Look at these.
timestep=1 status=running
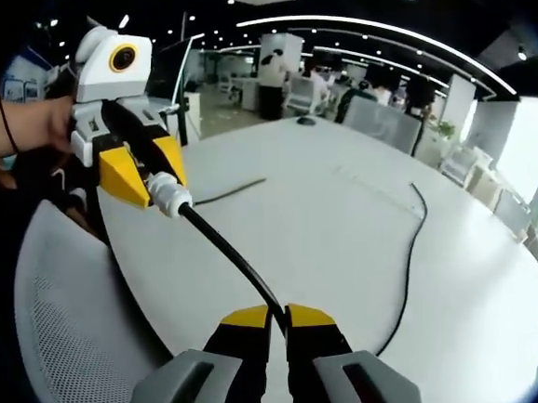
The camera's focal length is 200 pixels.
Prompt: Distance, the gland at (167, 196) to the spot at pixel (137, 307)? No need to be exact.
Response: about 9in

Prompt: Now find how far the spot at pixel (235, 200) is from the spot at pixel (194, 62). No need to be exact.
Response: about 216in

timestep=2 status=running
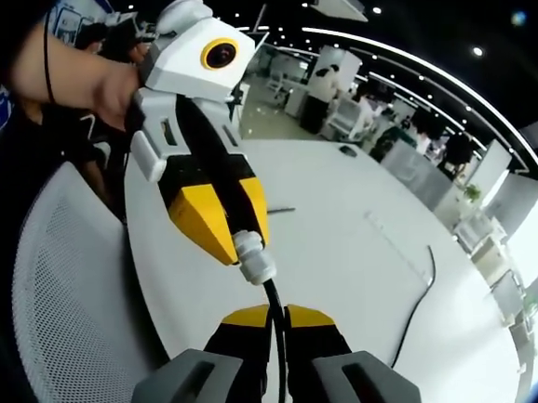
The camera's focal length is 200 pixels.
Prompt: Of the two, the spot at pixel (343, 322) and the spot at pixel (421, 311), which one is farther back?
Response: the spot at pixel (421, 311)

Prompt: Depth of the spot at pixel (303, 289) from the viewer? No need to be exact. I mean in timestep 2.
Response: about 12in

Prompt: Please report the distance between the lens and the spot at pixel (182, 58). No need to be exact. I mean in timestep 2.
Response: about 4in

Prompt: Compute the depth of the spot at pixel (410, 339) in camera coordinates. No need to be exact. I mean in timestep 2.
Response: about 10in

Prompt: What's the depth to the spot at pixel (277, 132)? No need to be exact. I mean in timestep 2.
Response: about 115in

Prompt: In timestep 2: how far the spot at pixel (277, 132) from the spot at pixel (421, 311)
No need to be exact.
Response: about 116in

